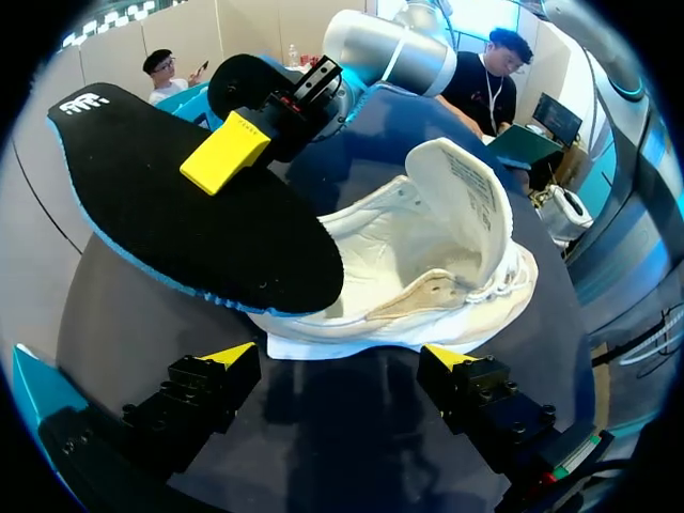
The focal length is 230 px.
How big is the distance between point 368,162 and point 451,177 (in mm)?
275

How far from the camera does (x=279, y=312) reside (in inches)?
3.12

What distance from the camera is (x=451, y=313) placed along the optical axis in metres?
0.14

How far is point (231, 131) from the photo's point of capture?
0.08m

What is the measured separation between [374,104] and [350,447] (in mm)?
734

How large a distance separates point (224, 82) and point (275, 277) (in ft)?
0.56

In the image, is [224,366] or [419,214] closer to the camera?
[224,366]

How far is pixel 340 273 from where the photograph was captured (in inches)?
4.49

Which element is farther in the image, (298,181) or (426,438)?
(298,181)

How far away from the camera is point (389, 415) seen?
0.521 feet

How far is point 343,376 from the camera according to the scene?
0.588 feet

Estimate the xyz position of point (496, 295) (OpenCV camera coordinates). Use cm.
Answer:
(12.9, 2.8, 15.2)

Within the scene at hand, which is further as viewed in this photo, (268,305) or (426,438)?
(426,438)

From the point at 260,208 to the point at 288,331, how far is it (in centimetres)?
7.8

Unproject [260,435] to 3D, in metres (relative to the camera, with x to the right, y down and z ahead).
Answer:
(-0.070, 0.153, 0.145)

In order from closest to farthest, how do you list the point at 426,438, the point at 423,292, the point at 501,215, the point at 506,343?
1. the point at 501,215
2. the point at 423,292
3. the point at 426,438
4. the point at 506,343

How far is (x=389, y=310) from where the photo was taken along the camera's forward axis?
0.11 metres

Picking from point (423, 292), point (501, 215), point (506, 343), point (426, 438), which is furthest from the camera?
point (506, 343)

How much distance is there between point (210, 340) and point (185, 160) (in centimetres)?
18.3

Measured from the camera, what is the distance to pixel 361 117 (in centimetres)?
46.8

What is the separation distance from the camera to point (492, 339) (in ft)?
0.62

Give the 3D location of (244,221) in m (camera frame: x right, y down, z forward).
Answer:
(-0.039, -0.016, 0.085)

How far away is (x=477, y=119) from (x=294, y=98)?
4.053ft
